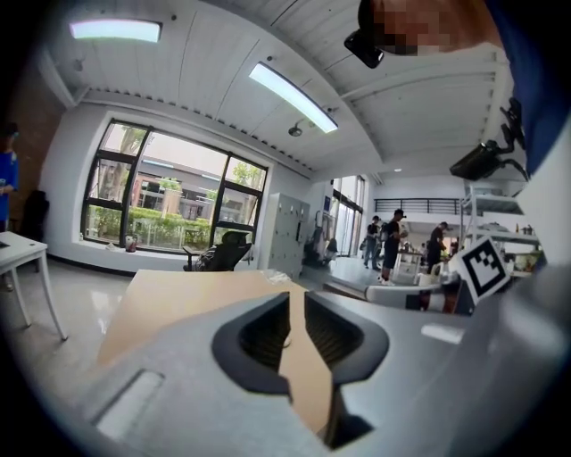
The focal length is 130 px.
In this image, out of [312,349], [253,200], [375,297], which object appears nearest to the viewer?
[375,297]

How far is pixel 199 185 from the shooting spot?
81.94 inches

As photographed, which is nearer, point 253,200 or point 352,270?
point 253,200

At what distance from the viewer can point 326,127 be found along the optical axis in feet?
4.514

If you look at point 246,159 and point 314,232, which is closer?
point 246,159

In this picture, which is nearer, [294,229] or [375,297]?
[375,297]

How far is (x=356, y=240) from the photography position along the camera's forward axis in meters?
4.683

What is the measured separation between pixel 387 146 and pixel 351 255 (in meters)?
3.900

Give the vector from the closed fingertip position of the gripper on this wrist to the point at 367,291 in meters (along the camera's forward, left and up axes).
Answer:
(0.041, -0.091, -0.032)

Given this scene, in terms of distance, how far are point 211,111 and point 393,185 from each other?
17.174ft

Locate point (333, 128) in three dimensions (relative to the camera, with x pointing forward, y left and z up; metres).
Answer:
(1.380, -0.507, 1.180)

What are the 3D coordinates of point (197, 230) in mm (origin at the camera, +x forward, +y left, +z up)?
(2133, 1699, -88)

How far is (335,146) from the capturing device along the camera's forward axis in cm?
219.7

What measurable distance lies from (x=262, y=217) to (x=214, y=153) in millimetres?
1598

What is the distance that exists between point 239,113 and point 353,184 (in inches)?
170.33

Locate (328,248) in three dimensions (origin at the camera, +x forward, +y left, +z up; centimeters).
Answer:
(378.2, -108.5, -66.1)

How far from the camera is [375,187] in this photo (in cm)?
431.3

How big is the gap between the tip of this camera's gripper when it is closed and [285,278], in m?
0.820

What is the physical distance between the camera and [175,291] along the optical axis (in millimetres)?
477

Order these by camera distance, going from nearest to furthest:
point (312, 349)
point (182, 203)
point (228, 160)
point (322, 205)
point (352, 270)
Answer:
1. point (312, 349)
2. point (182, 203)
3. point (228, 160)
4. point (352, 270)
5. point (322, 205)

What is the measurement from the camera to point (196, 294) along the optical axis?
51.4 centimetres

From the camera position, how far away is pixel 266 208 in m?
2.647

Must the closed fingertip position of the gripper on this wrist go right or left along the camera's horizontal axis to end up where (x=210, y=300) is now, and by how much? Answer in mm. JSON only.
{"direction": "left", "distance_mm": 377}

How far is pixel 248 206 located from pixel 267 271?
2.003 metres

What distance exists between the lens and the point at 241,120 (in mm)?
1798

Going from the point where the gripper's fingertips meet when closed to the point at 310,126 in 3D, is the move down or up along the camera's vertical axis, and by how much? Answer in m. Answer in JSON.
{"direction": "up", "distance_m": 1.610}

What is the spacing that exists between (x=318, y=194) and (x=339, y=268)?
2.138m
